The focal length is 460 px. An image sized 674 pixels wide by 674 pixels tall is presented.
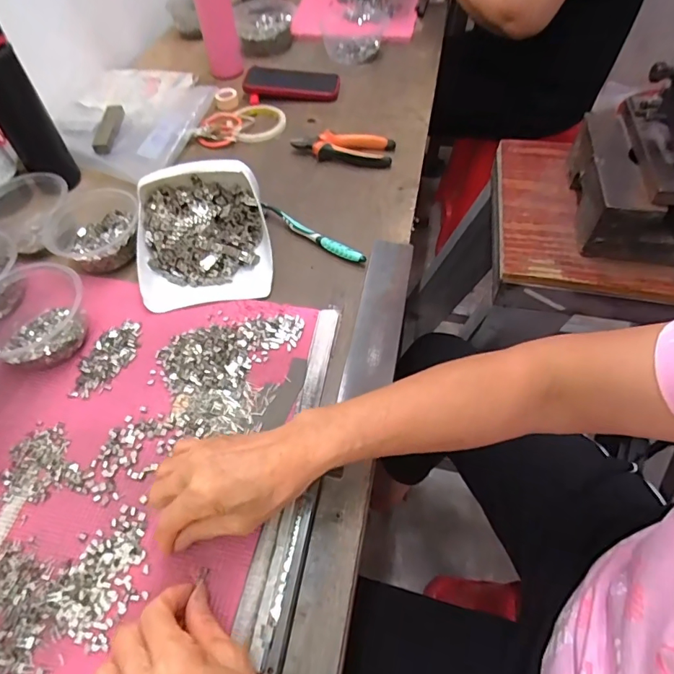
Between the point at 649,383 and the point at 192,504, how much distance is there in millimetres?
321

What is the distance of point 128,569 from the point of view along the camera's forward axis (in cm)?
36.4

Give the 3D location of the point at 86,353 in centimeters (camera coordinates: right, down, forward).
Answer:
(-26.6, 1.7, 47.2)

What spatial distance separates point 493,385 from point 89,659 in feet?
1.157

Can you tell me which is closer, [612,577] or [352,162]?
[612,577]

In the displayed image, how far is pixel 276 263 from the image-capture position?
0.556 meters

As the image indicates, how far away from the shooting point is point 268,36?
86.7cm

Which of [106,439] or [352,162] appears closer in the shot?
[106,439]

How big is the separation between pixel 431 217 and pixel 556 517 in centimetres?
121.5

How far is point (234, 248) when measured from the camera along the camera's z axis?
0.533m

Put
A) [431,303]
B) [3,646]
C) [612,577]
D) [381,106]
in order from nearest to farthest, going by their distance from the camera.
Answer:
[3,646]
[612,577]
[381,106]
[431,303]

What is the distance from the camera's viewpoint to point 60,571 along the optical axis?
362mm

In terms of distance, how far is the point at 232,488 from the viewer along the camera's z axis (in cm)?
32.3

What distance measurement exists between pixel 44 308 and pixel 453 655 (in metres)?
0.583

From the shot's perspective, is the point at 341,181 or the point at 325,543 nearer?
the point at 325,543

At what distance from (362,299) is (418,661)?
15.55 inches

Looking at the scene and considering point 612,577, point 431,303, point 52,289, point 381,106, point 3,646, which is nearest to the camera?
point 3,646

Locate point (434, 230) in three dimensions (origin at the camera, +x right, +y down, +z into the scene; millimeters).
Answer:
(321, -365, 1555)

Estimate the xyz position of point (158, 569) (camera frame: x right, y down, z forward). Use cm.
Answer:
(-14.1, 17.9, 36.6)

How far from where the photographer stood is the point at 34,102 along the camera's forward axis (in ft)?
1.851

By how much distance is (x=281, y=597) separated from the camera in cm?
33.8

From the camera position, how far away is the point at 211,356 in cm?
46.0

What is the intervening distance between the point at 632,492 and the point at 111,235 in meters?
0.673
